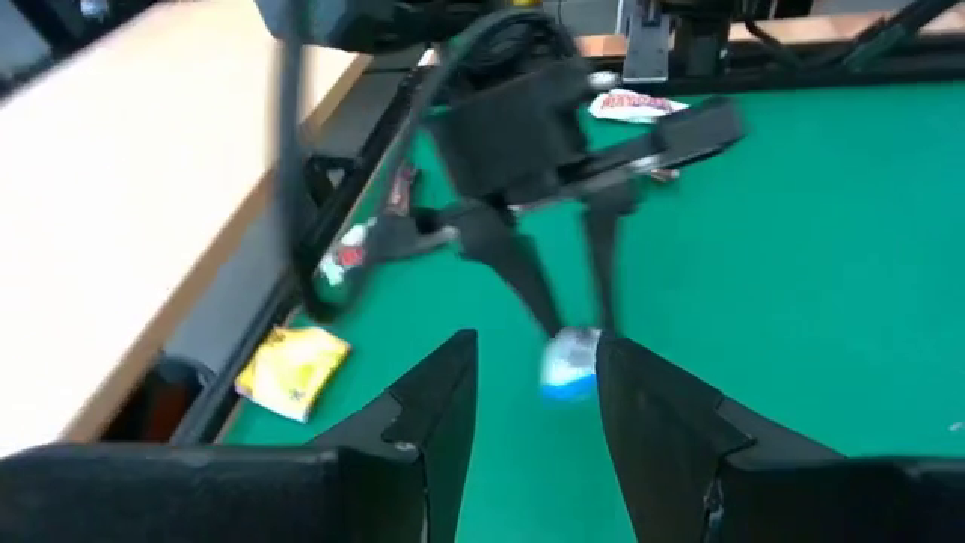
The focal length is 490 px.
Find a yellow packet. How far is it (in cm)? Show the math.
Pixel: (299, 355)
Edges: (266, 407), (316, 328)
Size in pixels = √((316 − 266)² + (407 − 328)²) = 93 px
Physical size ≈ 7.2 cm
Distance from the camera = focal length × physical size ÷ size in pixels = 490 × 7.2 ÷ 93 = 37.9 cm
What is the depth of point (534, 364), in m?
0.360
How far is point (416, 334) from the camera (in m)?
0.399
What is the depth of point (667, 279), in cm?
38.8
